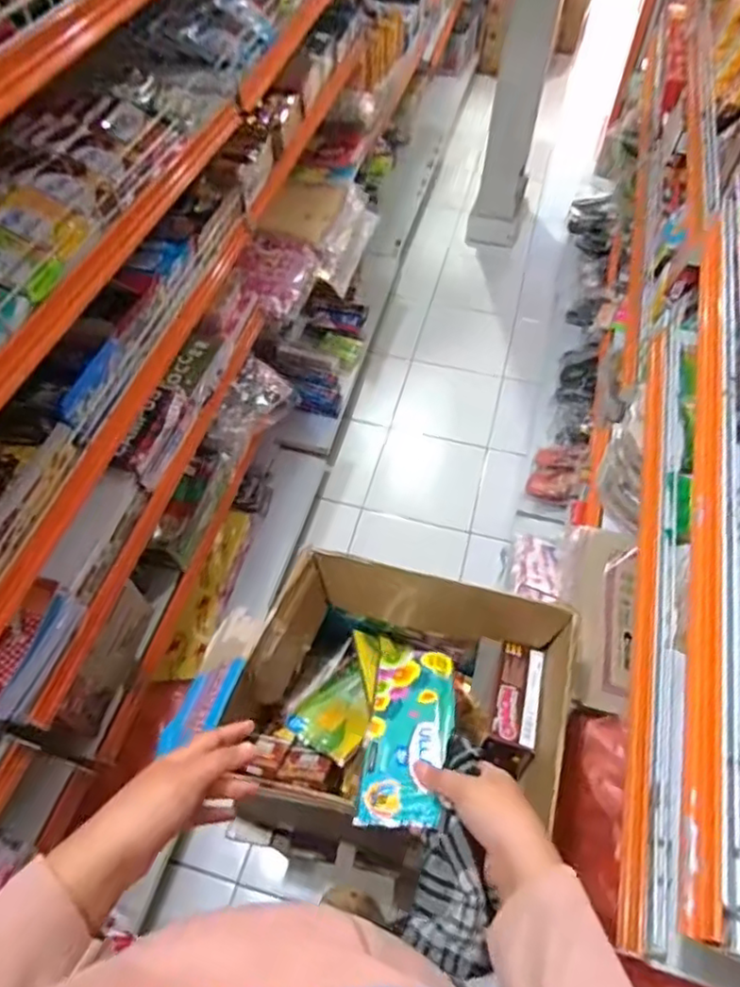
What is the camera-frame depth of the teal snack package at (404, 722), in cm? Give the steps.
Edge pixels: (422, 650), (395, 828)
Actual span parallel to the image plane ≈ 18.3 cm
Apparent span = √((422 - 395)² + (828 - 650)²) = 180 px
Focal length ≈ 610 px
Distance from the camera = focal length · actual span / apparent span = 610 · 18.3 / 180 = 62.0 cm
